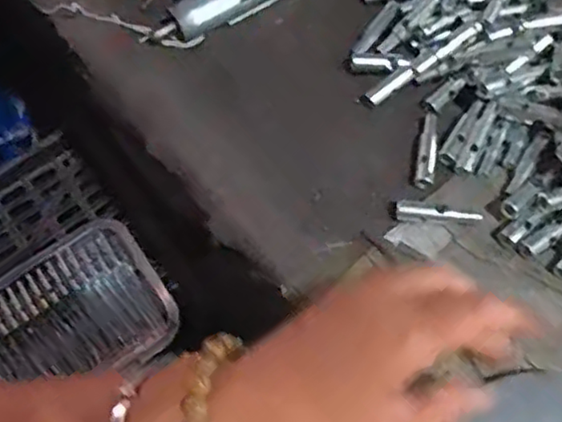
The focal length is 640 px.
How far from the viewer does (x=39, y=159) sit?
824 mm

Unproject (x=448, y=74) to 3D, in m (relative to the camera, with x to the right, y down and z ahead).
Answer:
(0.111, -0.089, 0.423)

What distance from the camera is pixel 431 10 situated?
1.428 feet

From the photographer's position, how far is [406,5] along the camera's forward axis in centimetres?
44.8

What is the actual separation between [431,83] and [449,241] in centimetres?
11.4

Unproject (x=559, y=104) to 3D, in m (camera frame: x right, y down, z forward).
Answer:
(0.173, -0.066, 0.391)

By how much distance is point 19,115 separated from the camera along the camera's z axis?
1004mm

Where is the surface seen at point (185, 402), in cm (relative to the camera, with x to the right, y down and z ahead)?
(-4.2, 8.6, 28.6)

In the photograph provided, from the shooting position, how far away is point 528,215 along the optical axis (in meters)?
0.37

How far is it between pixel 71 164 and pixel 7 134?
0.21 meters

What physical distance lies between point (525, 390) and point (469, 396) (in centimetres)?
4.7

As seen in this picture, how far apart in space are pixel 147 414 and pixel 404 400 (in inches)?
4.59

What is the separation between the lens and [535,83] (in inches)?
15.78

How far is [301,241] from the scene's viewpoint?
1.294 feet

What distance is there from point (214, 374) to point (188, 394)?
0.02m

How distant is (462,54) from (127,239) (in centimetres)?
46.5

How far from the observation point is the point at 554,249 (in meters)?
0.37

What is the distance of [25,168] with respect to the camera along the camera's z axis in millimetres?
823
